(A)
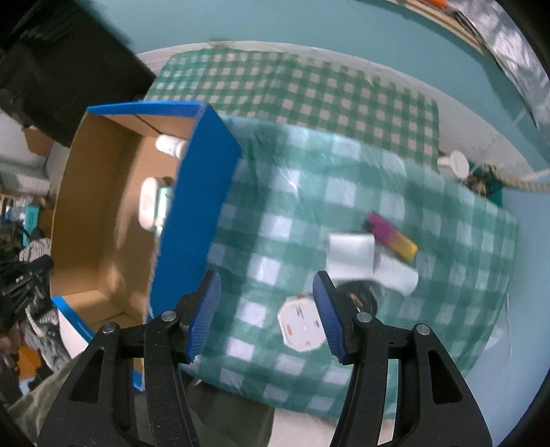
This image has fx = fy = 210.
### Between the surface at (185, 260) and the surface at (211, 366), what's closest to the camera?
The surface at (185, 260), by the look of it.

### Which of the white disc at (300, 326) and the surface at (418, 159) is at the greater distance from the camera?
The surface at (418, 159).

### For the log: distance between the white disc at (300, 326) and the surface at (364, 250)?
approx 11.0cm

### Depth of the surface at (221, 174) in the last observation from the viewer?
About 22.9cm.

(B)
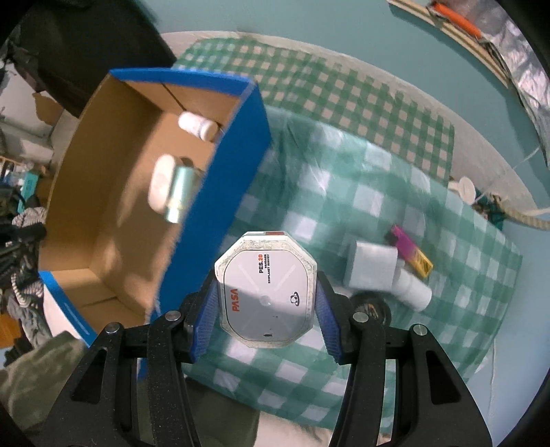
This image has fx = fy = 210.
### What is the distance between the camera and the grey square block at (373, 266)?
About 19.5cm from the camera.

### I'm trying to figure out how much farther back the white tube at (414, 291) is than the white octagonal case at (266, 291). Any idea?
Around 8.3cm deeper.

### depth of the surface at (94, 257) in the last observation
Around 27.2cm.

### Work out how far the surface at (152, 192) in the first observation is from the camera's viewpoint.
25.2cm from the camera.

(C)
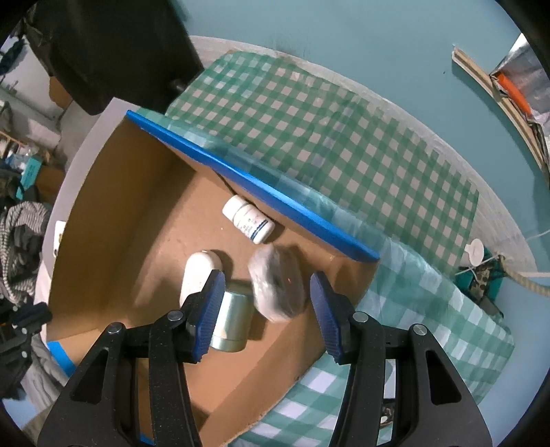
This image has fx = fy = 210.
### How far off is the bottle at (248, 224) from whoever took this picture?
20.2cm from the camera.

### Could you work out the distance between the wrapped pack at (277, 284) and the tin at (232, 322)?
Roughly 5.5cm in a straight line.

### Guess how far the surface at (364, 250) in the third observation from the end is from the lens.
About 20.7cm.

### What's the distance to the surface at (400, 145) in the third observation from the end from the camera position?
Around 54.1cm.

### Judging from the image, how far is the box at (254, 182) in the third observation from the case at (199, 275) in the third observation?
That's roughly 12.5cm.

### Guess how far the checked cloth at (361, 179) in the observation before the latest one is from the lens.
Approximately 22.9cm.

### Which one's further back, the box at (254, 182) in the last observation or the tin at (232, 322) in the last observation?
The tin is farther.

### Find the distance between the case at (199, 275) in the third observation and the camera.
Its depth is about 19.7cm.

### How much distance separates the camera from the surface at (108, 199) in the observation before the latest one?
Roughly 27.5cm from the viewpoint.

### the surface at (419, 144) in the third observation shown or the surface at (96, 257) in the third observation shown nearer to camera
The surface at (96, 257) in the third observation shown is in front.

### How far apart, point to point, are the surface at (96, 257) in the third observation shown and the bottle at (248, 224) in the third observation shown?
Straight line: 18.9cm.

